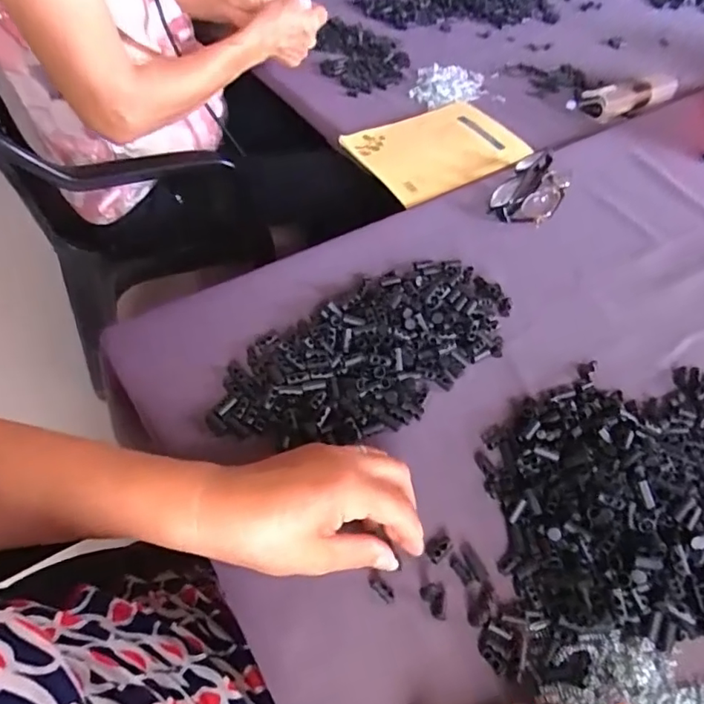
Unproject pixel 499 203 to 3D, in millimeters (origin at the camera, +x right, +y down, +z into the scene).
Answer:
(160, -161, 565)

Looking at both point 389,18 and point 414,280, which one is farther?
point 389,18

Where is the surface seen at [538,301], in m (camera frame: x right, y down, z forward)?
(0.175, -0.048, 0.489)

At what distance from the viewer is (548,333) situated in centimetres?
47.2

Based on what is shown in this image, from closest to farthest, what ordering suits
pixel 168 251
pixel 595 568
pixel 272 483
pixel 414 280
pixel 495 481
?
pixel 272 483, pixel 595 568, pixel 495 481, pixel 414 280, pixel 168 251

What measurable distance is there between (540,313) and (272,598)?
13.13 inches

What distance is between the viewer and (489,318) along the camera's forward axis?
468 millimetres

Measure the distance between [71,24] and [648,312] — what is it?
2.015 ft

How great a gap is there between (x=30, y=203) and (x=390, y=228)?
1.667 ft

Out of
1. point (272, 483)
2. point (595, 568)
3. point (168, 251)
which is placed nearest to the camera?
point (272, 483)

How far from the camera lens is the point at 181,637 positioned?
321 millimetres

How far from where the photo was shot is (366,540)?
31.3 cm

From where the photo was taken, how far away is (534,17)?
0.957 m

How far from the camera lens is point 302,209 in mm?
803

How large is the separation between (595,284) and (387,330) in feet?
0.765

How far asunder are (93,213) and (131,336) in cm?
39.1

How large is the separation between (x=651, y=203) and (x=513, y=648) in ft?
1.726

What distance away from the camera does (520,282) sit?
0.503 metres

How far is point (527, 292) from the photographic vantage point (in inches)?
19.52

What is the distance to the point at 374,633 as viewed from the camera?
0.321m

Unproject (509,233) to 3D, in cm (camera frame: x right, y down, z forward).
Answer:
(16.7, -12.6, 55.2)

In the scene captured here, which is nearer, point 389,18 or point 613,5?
point 389,18

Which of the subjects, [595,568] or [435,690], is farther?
[595,568]
